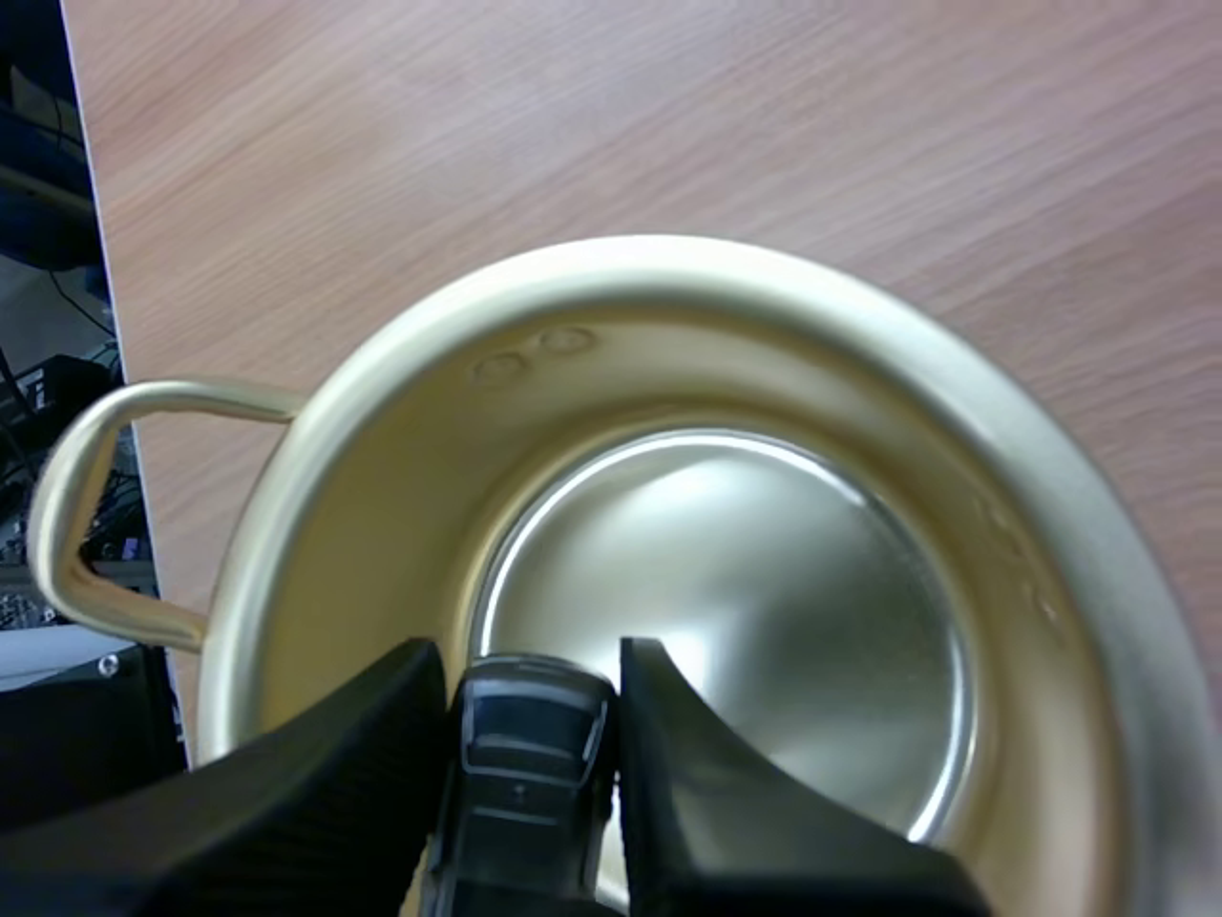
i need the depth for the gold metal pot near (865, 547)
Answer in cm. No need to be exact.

16 centimetres

